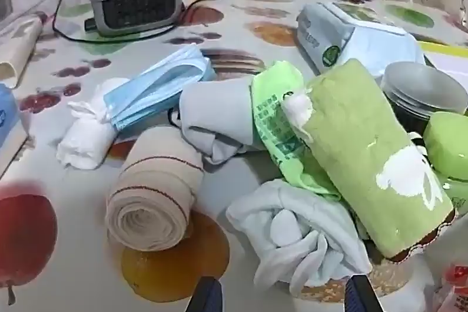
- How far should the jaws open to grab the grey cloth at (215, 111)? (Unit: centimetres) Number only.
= 4.4
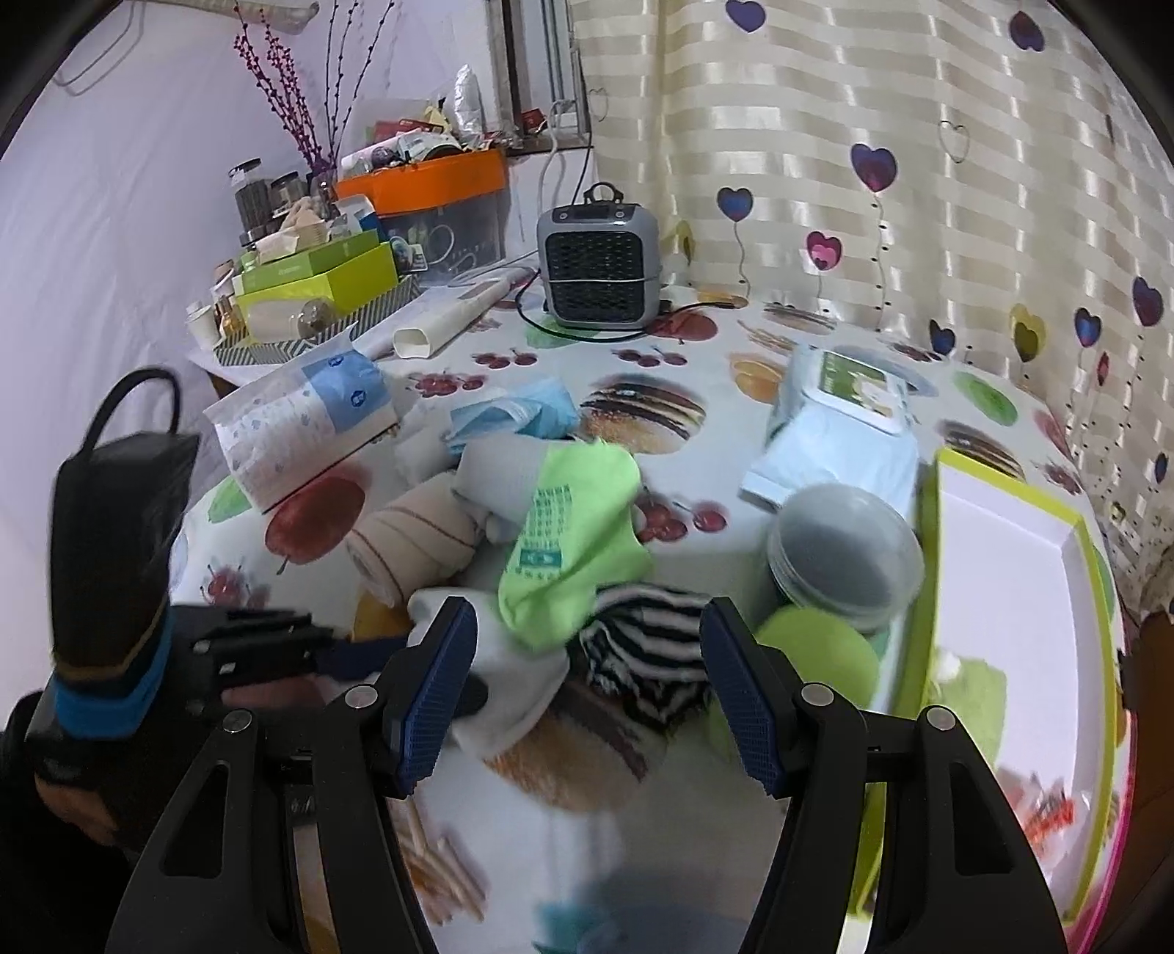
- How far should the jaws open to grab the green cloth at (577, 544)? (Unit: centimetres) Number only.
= 6.0
